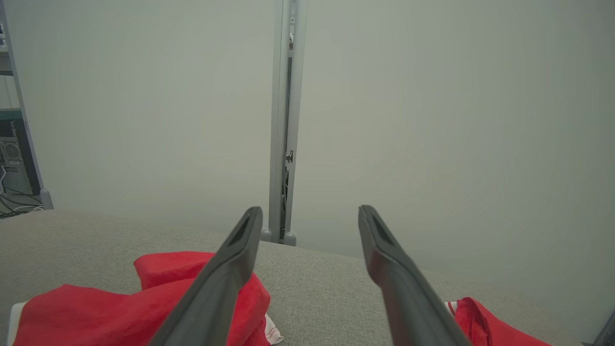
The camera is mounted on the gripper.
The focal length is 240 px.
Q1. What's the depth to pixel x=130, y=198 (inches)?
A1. 32.0 in

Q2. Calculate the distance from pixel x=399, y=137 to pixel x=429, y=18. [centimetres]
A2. 26.4 cm

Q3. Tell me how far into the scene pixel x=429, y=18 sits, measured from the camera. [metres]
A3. 0.543 m

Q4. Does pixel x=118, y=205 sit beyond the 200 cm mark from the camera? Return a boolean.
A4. false

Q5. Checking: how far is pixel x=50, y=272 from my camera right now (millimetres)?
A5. 296 mm

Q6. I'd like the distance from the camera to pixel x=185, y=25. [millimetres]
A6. 645 mm

